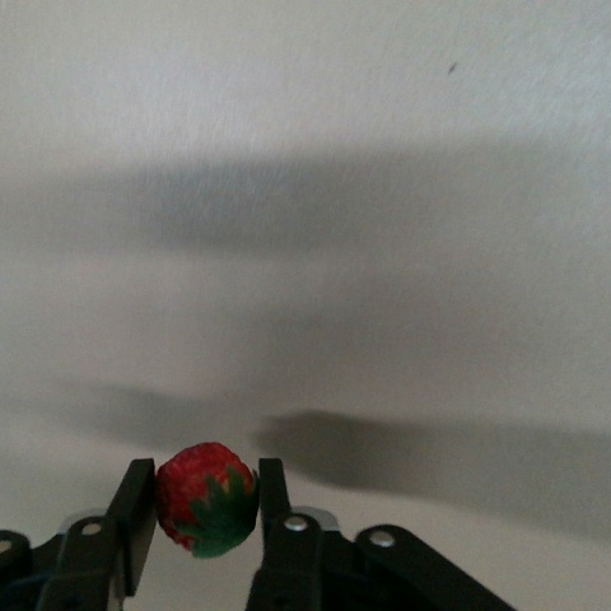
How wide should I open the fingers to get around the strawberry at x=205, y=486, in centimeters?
That'd be about 2.7 centimeters.

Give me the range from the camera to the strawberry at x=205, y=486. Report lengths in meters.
Somewhere near 0.127 meters.

